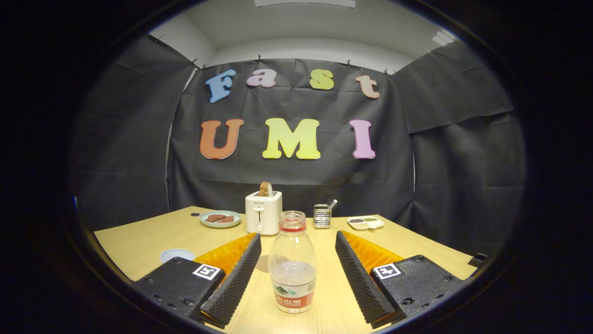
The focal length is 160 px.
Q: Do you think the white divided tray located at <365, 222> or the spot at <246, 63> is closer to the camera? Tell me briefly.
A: The white divided tray located at <365, 222> is closest.
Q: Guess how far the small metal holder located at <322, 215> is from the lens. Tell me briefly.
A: Depth: 60.8 centimetres.
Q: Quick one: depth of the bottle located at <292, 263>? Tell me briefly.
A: Approximately 13.7 centimetres.
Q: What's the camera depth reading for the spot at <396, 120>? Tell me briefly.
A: Estimated at 96.9 centimetres.
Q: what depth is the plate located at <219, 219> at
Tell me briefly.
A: About 59.4 centimetres.
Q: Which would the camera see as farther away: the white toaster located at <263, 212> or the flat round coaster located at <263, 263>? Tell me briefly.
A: The white toaster is deeper.
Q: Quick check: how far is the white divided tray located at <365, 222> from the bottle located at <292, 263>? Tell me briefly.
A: I'd say 58.7 centimetres.
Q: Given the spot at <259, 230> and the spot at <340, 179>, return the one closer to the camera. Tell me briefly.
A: The spot at <259, 230> is closer.
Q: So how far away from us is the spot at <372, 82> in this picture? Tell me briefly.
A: 102.9 centimetres or so.
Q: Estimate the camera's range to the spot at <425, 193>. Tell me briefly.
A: Estimated at 79.6 centimetres.
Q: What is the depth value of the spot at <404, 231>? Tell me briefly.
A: The camera is 45.7 centimetres from the spot at <404, 231>.
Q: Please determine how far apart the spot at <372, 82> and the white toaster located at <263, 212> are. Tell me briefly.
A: It's about 136.4 centimetres.
